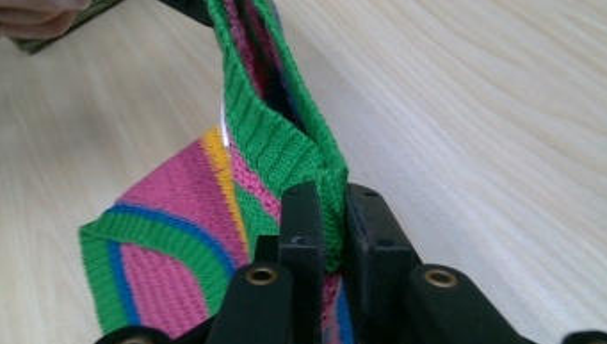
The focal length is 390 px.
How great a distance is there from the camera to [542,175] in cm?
20.5

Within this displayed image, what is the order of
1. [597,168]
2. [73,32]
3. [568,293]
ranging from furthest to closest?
[73,32] → [597,168] → [568,293]

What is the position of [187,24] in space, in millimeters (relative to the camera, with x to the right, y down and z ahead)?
(-92, -117, 306)

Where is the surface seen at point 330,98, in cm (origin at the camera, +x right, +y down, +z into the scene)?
(1.7, -4.6, 24.9)

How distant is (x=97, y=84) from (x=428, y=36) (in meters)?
0.245

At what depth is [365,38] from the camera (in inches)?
10.46

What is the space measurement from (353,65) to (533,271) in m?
0.158

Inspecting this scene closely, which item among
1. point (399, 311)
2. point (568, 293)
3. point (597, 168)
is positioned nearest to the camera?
point (399, 311)

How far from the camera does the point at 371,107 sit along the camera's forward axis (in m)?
0.241

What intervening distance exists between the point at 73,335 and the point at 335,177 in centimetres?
19.5

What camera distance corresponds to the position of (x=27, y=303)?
0.225 m

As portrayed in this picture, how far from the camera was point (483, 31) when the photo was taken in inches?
9.86

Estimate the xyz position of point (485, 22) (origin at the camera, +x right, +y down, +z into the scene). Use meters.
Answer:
(0.115, -0.095, 0.253)

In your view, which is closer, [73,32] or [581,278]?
[581,278]

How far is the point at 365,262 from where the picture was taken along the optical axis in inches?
2.92

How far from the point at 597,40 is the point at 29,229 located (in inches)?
14.67

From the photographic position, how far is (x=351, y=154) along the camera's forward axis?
230 millimetres

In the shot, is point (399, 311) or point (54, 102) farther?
point (54, 102)

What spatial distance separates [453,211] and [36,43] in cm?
34.9

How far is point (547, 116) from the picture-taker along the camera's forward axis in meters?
0.218

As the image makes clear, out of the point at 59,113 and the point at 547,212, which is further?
the point at 59,113

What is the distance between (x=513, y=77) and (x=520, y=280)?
11.9 cm

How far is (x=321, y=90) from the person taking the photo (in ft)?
0.832
